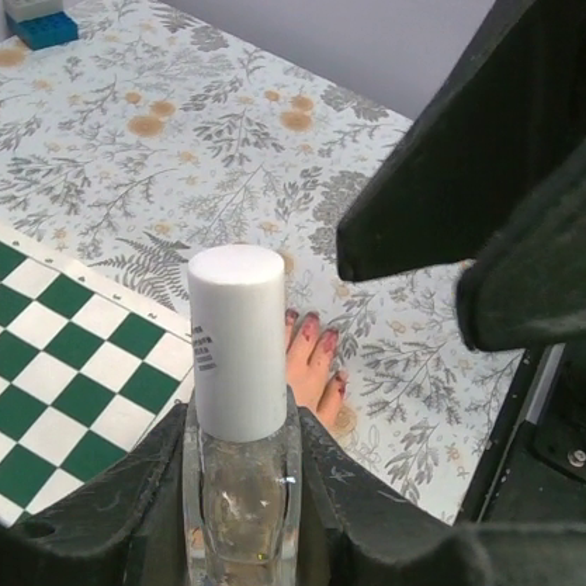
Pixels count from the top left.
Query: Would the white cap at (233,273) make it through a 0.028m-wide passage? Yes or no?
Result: Yes.
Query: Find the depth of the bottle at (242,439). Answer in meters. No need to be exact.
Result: 0.10m.
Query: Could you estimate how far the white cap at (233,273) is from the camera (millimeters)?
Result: 91mm.
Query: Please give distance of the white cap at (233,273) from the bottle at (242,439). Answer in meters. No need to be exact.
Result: 0.03m.
